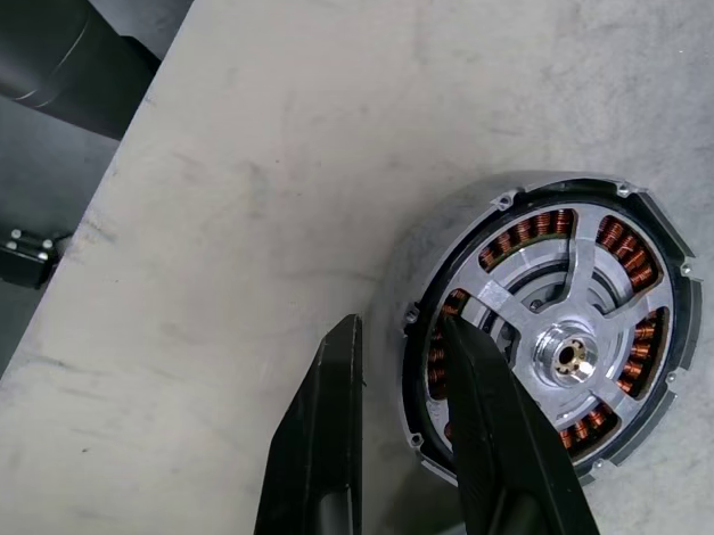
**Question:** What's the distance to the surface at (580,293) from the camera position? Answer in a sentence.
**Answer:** The camera sees the surface at (580,293) at a depth of 4.2 inches.

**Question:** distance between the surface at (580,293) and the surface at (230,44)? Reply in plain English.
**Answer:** Straight-line distance, the surface at (580,293) to the surface at (230,44): 3.9 inches.

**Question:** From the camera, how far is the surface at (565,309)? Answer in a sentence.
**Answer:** The estimated depth of the surface at (565,309) from the camera is 4.1 inches.

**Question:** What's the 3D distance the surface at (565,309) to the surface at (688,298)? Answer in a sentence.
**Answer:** The surface at (688,298) lies at a distance from the surface at (565,309) of about 1.5 inches.

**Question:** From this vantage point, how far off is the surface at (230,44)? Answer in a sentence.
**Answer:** The surface at (230,44) lies at roughly 4.0 inches from the camera.

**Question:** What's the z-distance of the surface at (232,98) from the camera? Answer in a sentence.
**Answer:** Looking through the camera, the surface at (232,98) is about 4.1 inches away.

